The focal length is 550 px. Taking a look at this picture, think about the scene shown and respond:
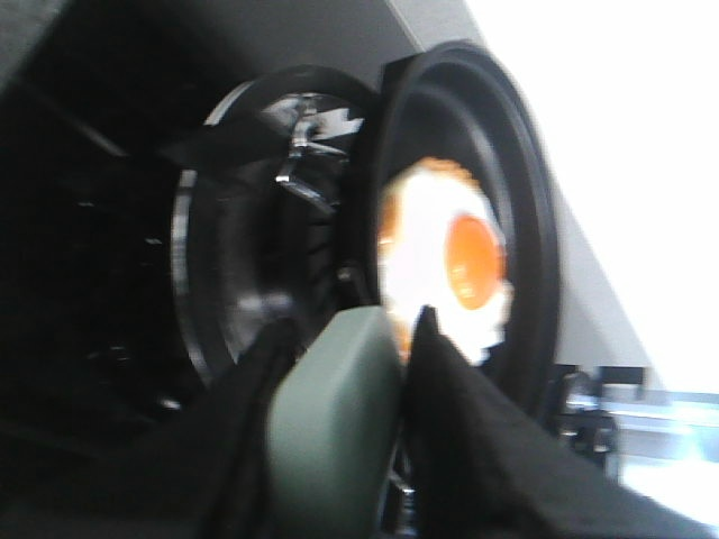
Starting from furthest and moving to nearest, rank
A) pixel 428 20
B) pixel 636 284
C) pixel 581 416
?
pixel 636 284, pixel 581 416, pixel 428 20

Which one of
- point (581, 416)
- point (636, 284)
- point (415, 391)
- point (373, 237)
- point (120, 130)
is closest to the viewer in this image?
point (415, 391)

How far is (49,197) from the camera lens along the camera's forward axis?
0.169 m

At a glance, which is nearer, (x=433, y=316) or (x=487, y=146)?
(x=433, y=316)

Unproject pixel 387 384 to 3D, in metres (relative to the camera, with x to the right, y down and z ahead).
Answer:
(0.006, 0.029, 0.115)

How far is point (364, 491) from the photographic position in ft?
0.313

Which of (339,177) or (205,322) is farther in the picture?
(205,322)

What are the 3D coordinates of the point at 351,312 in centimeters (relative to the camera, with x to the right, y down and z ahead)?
(-0.2, 1.5, 12.2)

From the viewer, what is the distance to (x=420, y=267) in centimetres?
20.5

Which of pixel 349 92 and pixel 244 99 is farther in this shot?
pixel 349 92

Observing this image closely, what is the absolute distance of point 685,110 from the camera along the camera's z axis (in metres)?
0.482

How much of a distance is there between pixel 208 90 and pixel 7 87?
0.242 ft

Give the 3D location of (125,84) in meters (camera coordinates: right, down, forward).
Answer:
(-0.082, -0.055, 0.193)

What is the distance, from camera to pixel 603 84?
0.480 meters

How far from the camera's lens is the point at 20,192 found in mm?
163

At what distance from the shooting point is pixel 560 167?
0.593 metres

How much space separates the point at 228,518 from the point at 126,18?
18.4 cm

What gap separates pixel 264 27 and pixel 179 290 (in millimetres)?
128

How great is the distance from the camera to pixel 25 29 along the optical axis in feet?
0.557

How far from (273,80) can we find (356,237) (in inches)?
3.83

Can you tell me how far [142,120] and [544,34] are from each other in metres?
0.363

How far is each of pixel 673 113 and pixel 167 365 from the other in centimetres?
47.9

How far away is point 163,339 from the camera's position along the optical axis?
0.641 feet
